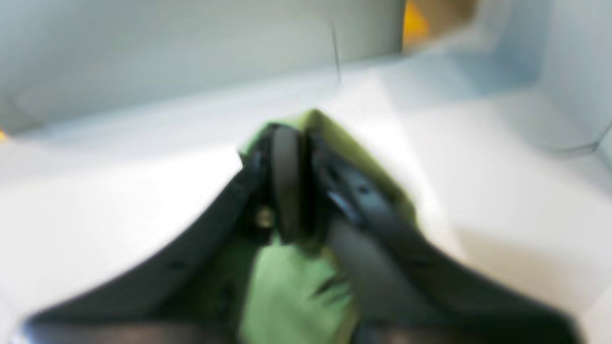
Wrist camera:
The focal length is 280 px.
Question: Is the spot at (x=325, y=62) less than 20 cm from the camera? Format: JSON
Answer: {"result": false}

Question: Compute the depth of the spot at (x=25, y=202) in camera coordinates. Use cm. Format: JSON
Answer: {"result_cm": 41.2}

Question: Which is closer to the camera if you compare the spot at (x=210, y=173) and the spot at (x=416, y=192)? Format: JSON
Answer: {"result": "spot at (x=416, y=192)"}

